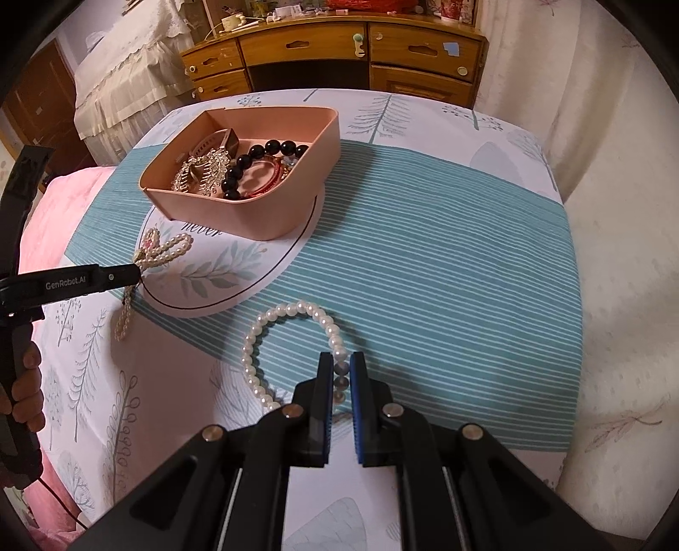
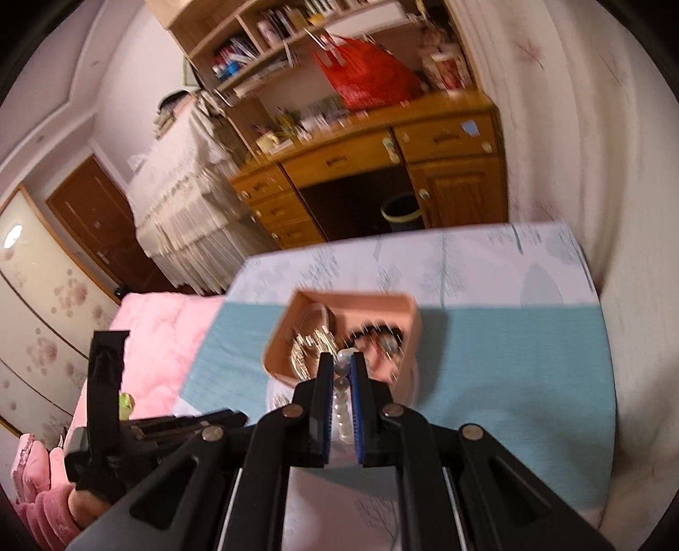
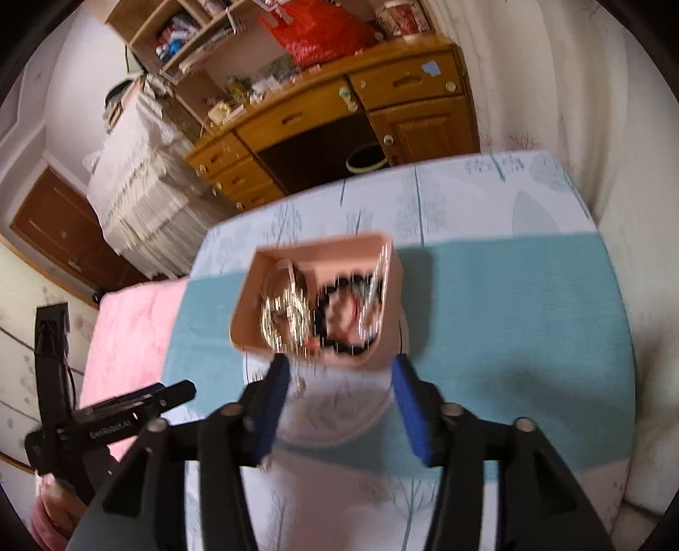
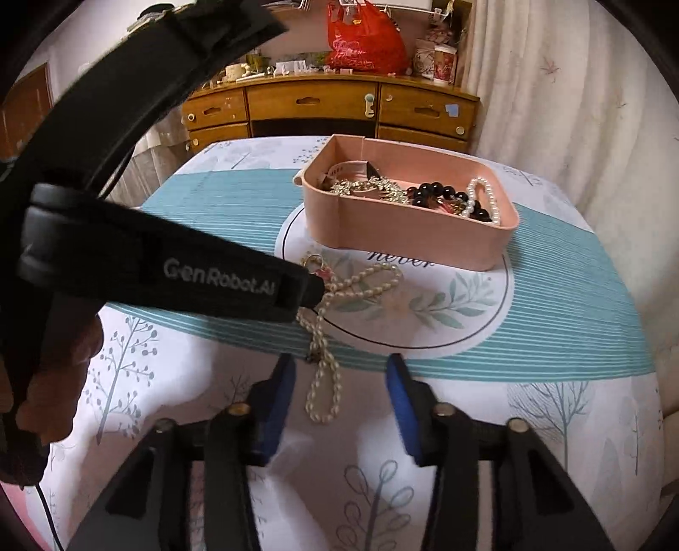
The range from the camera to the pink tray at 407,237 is 0.181 m.
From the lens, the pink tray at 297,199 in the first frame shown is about 0.176 m away.
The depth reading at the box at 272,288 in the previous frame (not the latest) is 0.322 m.
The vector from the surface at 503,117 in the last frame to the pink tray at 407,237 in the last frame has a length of 0.665 m.
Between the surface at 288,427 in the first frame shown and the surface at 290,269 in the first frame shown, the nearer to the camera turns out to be the surface at 288,427 in the first frame shown.
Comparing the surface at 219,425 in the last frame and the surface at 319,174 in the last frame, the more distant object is the surface at 319,174 in the last frame.
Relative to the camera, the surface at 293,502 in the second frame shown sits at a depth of 0.219 m.
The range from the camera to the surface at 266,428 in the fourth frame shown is 0.070 m.
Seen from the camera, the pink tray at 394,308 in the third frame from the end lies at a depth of 0.310 m.
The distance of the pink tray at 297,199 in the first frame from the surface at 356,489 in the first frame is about 0.195 m.
